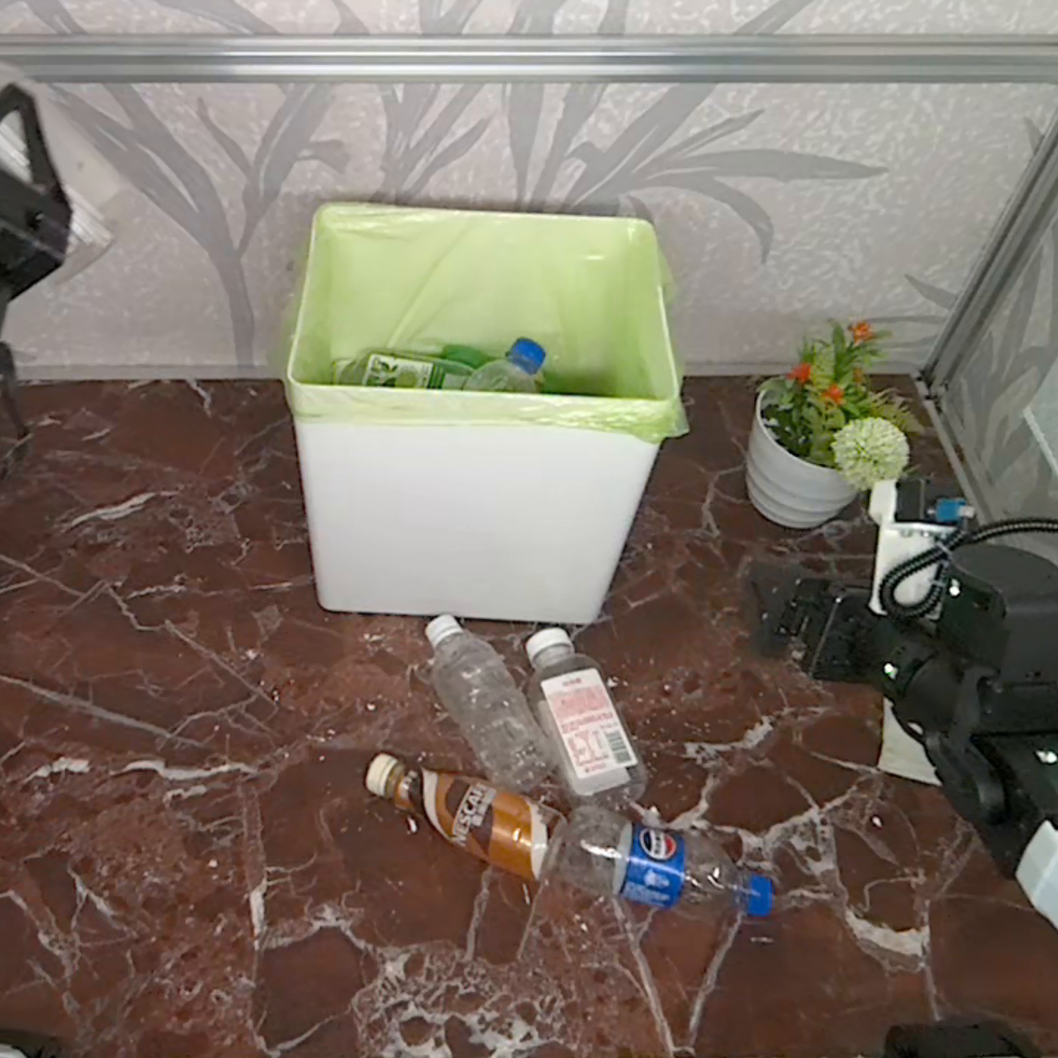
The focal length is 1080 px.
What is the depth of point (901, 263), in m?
1.184
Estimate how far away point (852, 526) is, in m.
1.103
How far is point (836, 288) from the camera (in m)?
1.214
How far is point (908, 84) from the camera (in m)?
1.021
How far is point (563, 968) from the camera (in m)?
0.831
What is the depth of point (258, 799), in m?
0.921
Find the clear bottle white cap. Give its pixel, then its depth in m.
(500, 724), 0.959 m
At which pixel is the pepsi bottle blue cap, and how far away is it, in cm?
(628, 861), 82.9 cm
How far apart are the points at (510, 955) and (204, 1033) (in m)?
0.237
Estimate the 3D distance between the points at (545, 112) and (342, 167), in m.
0.205
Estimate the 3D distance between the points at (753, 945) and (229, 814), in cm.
43.0
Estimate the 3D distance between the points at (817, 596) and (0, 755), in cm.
68.1
